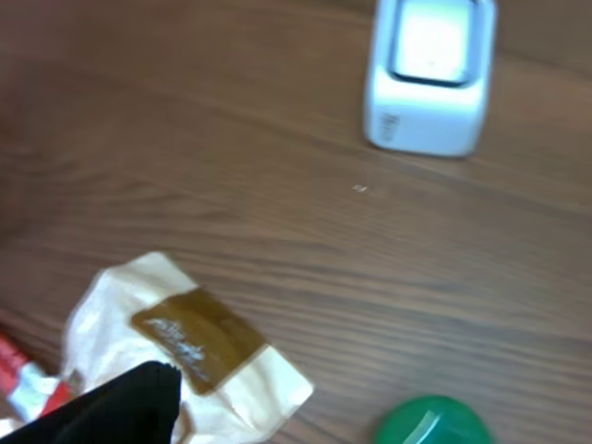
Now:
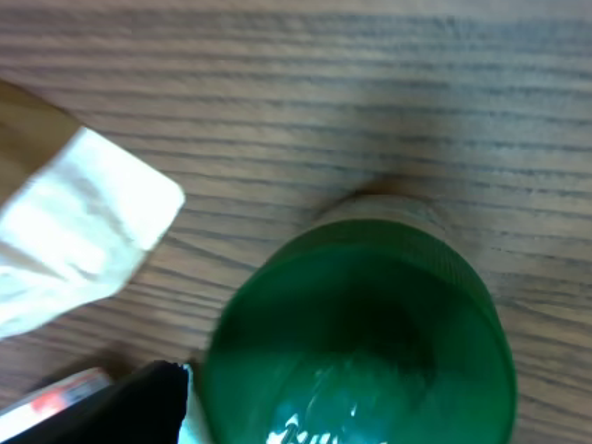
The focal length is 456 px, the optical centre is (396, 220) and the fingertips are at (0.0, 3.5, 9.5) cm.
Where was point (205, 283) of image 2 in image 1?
out of view
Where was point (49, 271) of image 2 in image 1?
[240, 418]
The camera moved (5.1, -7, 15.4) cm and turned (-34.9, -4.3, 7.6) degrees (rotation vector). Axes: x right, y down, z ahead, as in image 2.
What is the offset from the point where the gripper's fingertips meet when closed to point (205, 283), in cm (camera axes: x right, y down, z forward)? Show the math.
Same point in image 1: out of view, so can't triangulate
Depth ≈ 17.9 cm
Right of the camera = (x − centre x) × depth ÷ focal length = (205 − 396) × 17.9 ÷ 456 = -7.5 cm
Down from the camera = (y − centre y) × depth ÷ focal length = (283 − 220) × 17.9 ÷ 456 = 2.5 cm
Offset = (right, down, depth) − fingertips = (-7.5, 2.5, 17.9) − (0.0, 3.5, 9.5) = (-7.5, -1.0, 8.4) cm
Would closing now pinch that exact spot? no
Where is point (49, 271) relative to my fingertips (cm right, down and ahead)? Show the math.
Same point in image 1: (240, 418)
Lens distortion: small
Corrected for the turn = (240, 418) rotated by (34.9, 4.3, -7.6) degrees = (295, 142)
Parallax in x = 295 − 49 = 246 px
Pixels from centre = 295 − 396 = -101 px
Depth = (focal length × move right − pixels from centre × move ahead) ÷ parallax = (456 × 5.1 − (-101) × 15.4) ÷ 246 = (2325.6 − (-1555.4)) ÷ 246 = 3881 ÷ 246 = 15.8 cm
Right of the camera ≈ -12.2 cm
Down from the camera ≈ 1.8 cm
Offset = (right, down, depth) − fingertips = (-12.2, 1.8, 15.8) − (0.0, 3.5, 9.5) = (-12.2, -1.7, 6.3) cm
Would closing now pinch that exact spot? no
